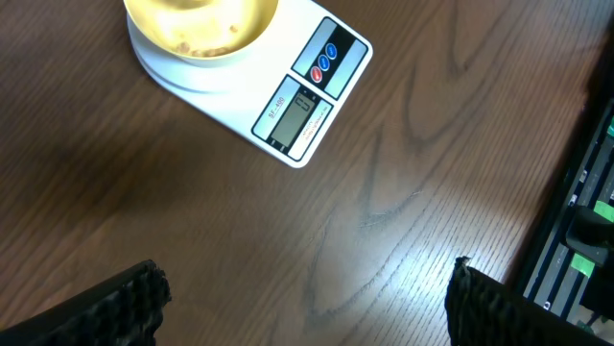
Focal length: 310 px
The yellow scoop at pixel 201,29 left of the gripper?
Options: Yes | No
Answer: Yes
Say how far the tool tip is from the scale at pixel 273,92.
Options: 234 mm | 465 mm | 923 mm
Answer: 234 mm
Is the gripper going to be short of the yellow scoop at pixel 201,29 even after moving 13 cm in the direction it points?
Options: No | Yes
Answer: Yes
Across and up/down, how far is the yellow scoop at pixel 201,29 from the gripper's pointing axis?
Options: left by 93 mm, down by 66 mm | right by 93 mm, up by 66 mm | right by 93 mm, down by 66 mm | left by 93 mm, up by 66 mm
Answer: left by 93 mm, up by 66 mm
